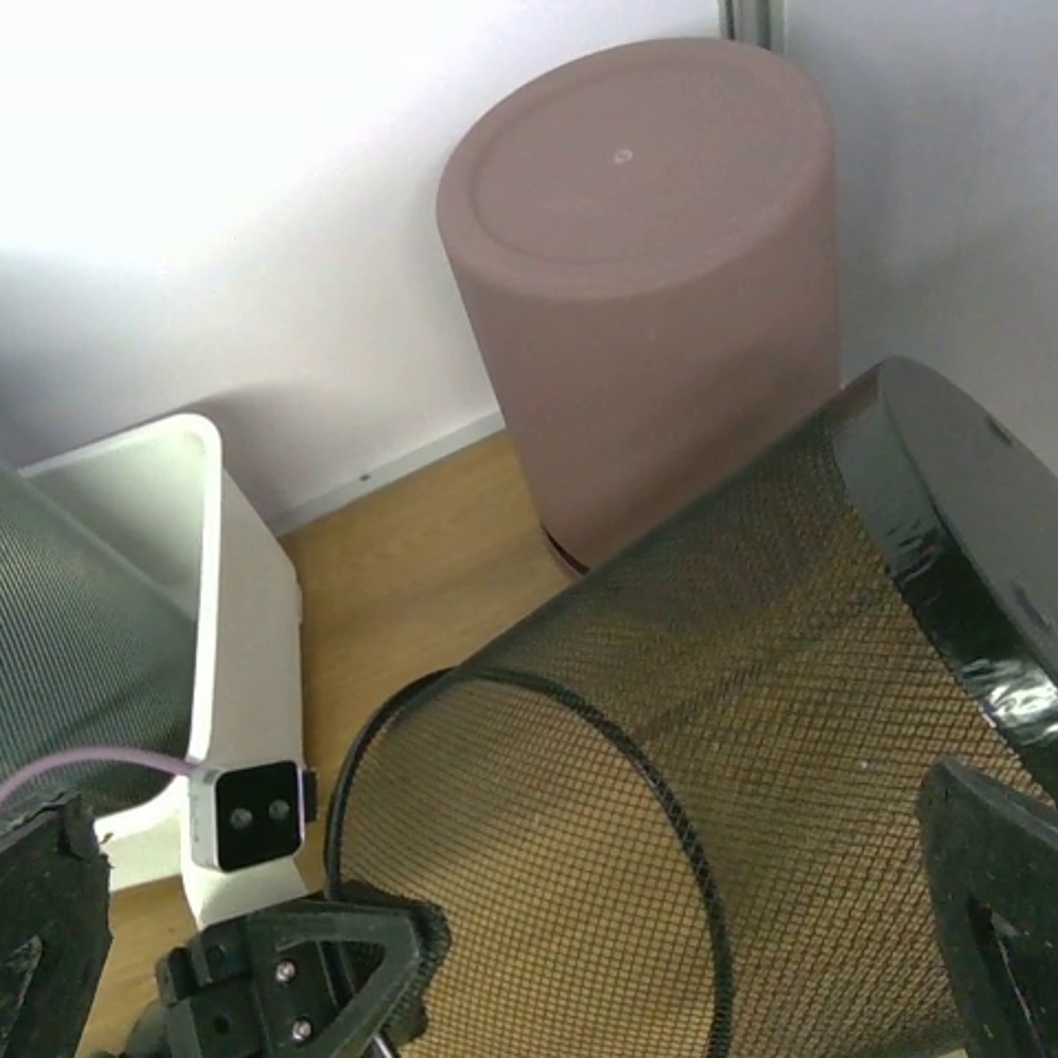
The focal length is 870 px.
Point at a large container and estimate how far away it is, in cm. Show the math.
Location: (633, 210)
Edge pixels: (482, 349), (833, 225)
Size in the image = √((833 − 482)² + (349 − 225)²) = 372 px
Real size ≈ 17.6 cm
Distance from the camera = focal length × real size ÷ size in the image = 870 × 17.6 ÷ 372 = 41.2 cm
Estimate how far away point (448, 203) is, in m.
0.418
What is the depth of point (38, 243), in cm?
50.9
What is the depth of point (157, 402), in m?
0.620
